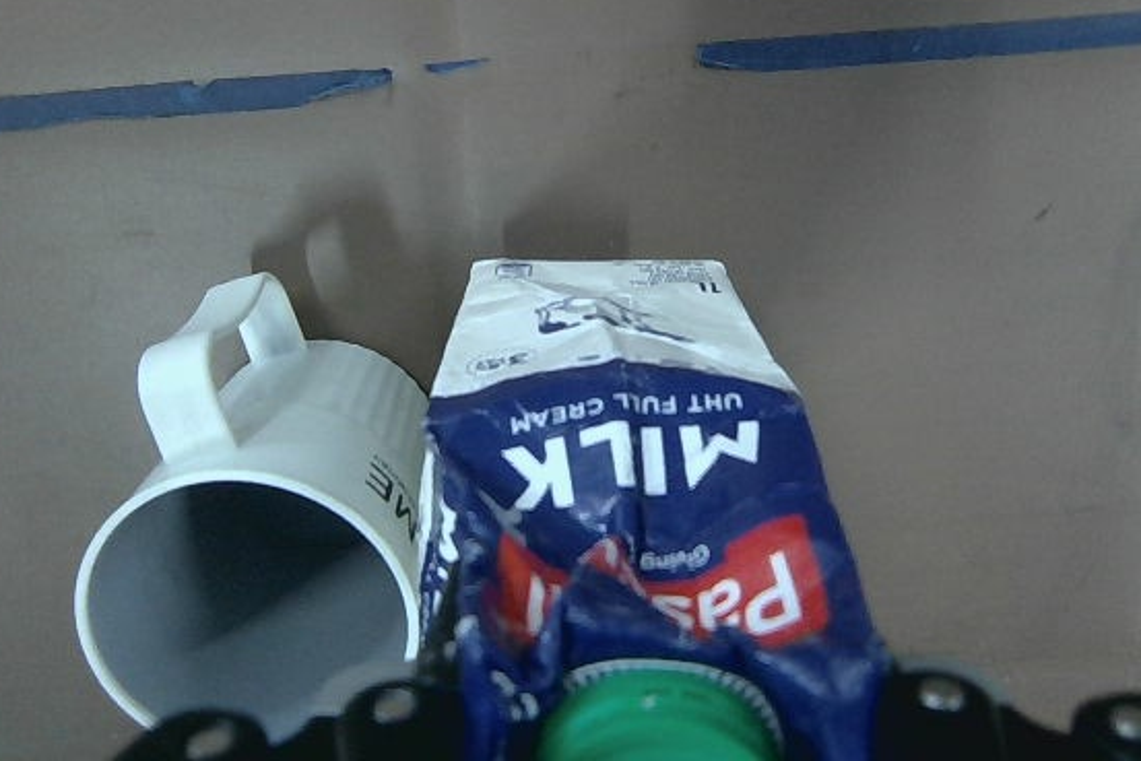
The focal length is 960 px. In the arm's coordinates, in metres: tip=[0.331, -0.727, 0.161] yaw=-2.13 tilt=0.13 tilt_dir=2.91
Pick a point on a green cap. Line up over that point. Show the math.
Green cap: pixel (650, 726)
Going straight down, the gripper lands at: (587, 339)
Error right in the picture ≈ -0.003 m
Error up in the picture ≈ 0.011 m (measured in the arm's xy plane; from this camera angle, the point appears below the landing spot)
Picture right, in the arm's axes = (cos(yaw), sin(yaw)) = (cos(-2.13), sin(-2.13)) = (-0.531, -0.848)
Picture up, in the arm's axes = (-sin(yaw), cos(yaw)) = (0.848, -0.531)
Move = error right × picture right + error up × picture up = -0.003 × (-0.531, -0.848) + 0.011 × (0.848, -0.531) = (0.011, -0.003) m
Target = tip + move = (0.331, -0.727) + (0.011, -0.003) = (0.342, -0.730) m
Distance to move = √(0.011² + (-0.003)²) = 0.011 m
Lined up before the move (within 0.02 m)? 0.011 < 0.02, so yes
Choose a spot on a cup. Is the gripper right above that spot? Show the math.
Cup: pixel (263, 564)
Going straight down, the gripper lands at: (587, 339)
Error right in the picture ≈ -0.105 m
Error up in the picture ≈ -0.064 m
Picture right, in the arm's axes = (cos(yaw), sin(yaw)) = (cos(-2.13), sin(-2.13)) = (-0.531, -0.848)
Picture up, in the arm's axes = (-sin(yaw), cos(yaw)) = (0.848, -0.531)
Move = error right × picture right + error up × picture up = -0.105 × (-0.531, -0.848) + (-0.064) × (0.848, -0.531) = (0.001, 0.123) m
Target = tip + move = (0.331, -0.727) + (0.001, 0.123) = (0.332, -0.604) m
Distance to move = √(0.001² + 0.123²) = 0.123 m
Lined up (within 0.02 m)? 0.123 ≥ 0.02, so no
